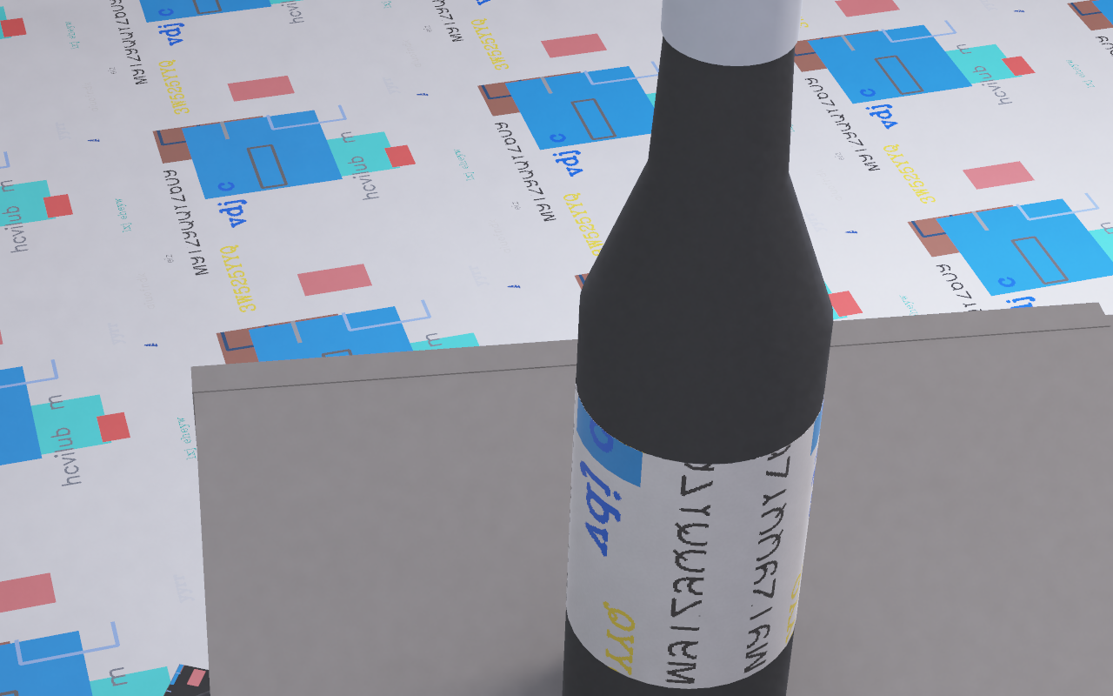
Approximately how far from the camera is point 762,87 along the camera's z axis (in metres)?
0.522

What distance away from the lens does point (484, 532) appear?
0.715m

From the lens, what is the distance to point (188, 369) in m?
1.666

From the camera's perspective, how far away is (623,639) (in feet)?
1.998

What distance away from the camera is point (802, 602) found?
696 mm

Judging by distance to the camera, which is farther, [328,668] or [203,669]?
[203,669]

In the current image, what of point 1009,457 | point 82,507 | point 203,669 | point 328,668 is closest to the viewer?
point 328,668

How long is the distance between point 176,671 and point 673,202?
914mm

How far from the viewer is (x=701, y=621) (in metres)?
0.599

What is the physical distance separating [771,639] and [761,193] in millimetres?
132

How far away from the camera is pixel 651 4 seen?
2061mm

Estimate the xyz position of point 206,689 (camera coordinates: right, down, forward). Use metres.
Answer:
(-0.199, 0.194, 1.385)

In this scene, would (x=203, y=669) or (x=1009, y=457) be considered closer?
(x=1009, y=457)

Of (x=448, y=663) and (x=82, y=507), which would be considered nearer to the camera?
(x=448, y=663)

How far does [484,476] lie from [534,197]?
1.112 meters

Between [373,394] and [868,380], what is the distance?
6.17 inches

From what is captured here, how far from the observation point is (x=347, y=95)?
1939 mm

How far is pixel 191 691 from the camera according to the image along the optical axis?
138.3 cm

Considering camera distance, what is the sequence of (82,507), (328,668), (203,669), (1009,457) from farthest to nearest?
(82,507), (203,669), (1009,457), (328,668)

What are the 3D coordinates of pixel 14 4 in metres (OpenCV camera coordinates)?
(-0.451, -0.286, 2.032)

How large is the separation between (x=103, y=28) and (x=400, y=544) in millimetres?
1375

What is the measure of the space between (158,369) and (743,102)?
118.6 cm

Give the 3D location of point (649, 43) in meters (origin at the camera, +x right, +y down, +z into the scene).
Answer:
(0.076, -0.251, 2.012)
